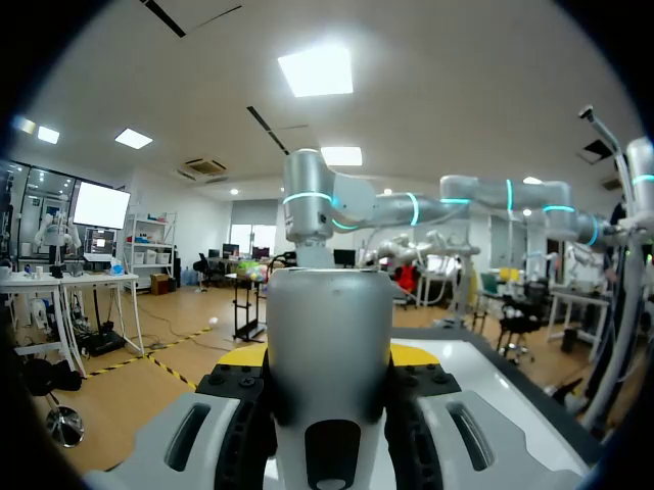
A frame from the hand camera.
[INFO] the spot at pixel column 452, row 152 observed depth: 2.59 m
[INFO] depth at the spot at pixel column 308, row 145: 2.94 m
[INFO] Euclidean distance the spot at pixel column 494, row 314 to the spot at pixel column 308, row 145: 4.11 m
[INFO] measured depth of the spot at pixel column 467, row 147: 2.33 m
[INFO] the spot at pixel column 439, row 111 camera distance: 1.78 m
